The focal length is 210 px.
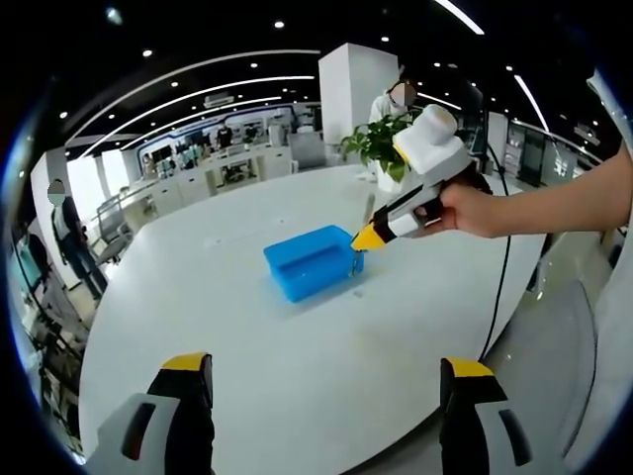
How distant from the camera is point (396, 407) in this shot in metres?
0.201

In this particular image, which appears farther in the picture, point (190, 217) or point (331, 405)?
point (190, 217)

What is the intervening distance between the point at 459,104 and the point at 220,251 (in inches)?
243.04

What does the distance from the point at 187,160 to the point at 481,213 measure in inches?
187.91

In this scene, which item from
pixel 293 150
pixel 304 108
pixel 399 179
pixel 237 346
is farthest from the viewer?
pixel 304 108

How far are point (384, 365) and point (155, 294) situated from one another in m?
0.526

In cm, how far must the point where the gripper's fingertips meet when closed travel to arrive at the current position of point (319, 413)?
16.1

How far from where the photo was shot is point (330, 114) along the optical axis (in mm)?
2517

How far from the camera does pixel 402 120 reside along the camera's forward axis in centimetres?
61.9

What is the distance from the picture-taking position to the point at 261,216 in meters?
0.672

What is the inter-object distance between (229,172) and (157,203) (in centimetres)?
184.0

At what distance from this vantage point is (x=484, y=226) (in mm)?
192

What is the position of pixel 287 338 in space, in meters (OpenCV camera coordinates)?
(-0.063, 0.126, 0.299)

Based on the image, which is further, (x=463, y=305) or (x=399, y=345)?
(x=463, y=305)

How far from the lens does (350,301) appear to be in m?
0.355

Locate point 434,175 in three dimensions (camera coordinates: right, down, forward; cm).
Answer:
(11.1, -8.4, 18.7)

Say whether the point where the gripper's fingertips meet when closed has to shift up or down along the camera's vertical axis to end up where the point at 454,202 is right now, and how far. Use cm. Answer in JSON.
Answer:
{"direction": "up", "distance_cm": 11.8}

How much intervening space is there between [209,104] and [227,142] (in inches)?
44.25

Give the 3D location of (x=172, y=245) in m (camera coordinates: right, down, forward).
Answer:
(-0.529, -0.035, 0.568)

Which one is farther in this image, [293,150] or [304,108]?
[304,108]

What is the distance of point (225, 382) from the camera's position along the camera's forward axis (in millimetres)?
235

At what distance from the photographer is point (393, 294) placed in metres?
0.360

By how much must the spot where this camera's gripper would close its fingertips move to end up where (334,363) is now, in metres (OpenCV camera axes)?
(0.005, 0.089, 0.147)

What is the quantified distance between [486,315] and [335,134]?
297.7 cm

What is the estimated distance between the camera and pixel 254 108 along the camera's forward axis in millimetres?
3753

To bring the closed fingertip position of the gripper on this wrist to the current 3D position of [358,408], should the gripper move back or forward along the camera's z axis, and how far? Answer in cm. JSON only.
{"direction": "forward", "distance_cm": 9.1}

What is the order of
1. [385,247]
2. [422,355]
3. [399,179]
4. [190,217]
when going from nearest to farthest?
[422,355] → [385,247] → [399,179] → [190,217]
